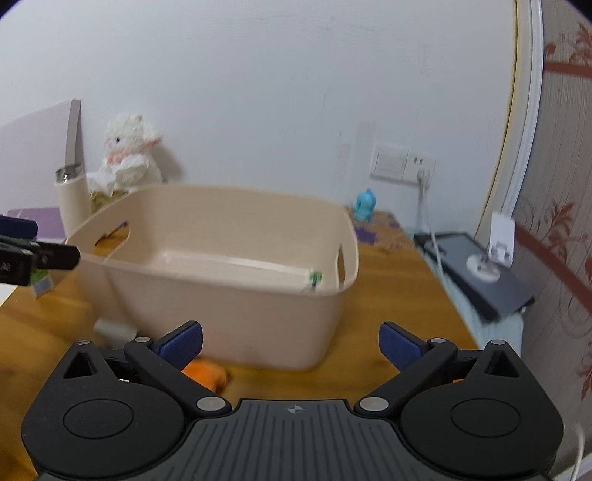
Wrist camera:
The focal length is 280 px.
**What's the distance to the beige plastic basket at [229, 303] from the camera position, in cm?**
Approximately 20.6 centimeters

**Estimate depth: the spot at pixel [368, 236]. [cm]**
Approximately 56.3 centimeters

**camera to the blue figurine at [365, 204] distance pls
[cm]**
Approximately 60.7 centimeters

